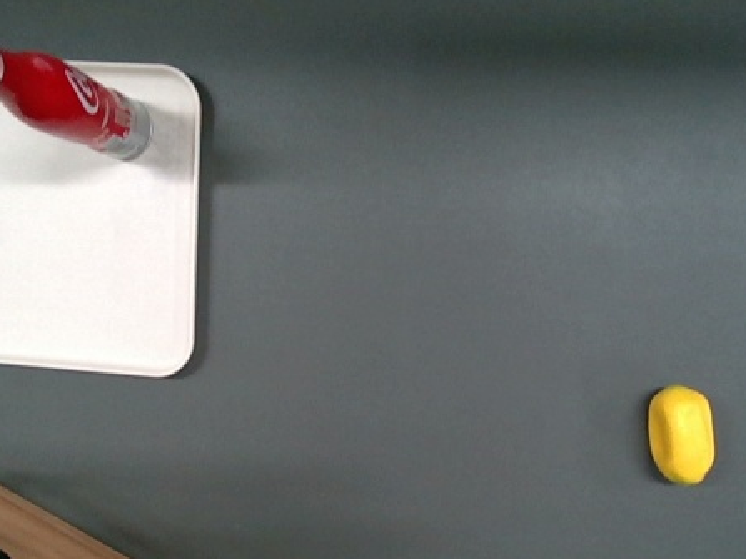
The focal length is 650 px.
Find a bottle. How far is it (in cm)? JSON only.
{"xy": [42, 90], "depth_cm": 42.1}
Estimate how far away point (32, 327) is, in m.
0.582
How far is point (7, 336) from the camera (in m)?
0.585
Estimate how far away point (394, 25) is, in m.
0.532
